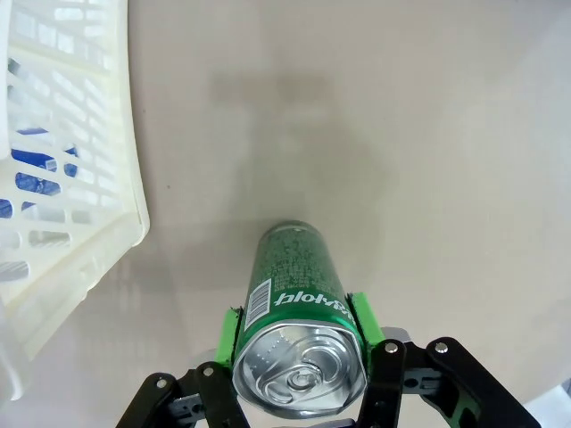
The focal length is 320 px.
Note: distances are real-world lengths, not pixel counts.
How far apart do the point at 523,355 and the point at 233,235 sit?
38.5 cm

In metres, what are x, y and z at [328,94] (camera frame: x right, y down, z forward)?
(0.026, -0.096, 0.212)

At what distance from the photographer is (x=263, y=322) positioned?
0.11m

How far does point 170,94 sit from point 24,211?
0.14m

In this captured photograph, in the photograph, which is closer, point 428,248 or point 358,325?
point 358,325

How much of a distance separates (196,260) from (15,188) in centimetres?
15.9

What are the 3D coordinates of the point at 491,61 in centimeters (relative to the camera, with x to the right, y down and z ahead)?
(17.2, -14.6, 21.4)

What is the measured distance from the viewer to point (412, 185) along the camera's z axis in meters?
0.24

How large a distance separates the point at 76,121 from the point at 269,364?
14.7 cm

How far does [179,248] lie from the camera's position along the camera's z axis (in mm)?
234

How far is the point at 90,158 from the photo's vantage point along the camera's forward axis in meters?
0.15

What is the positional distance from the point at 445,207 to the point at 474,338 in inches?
6.20

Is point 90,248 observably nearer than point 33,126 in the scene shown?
No

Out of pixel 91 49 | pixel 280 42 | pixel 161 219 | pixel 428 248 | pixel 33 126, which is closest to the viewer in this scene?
pixel 33 126

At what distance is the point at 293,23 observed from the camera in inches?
7.64

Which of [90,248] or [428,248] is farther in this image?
[428,248]

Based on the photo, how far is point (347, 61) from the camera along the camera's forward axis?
0.21 meters

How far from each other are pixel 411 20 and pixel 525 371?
0.44 meters

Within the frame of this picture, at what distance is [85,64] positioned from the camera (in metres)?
0.14

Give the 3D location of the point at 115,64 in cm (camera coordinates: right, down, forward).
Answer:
(-11.9, -11.2, 17.5)

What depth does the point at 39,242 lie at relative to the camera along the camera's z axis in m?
0.10

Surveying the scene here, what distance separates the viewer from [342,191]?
0.768 ft

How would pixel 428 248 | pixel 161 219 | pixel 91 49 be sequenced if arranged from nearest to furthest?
pixel 91 49
pixel 161 219
pixel 428 248
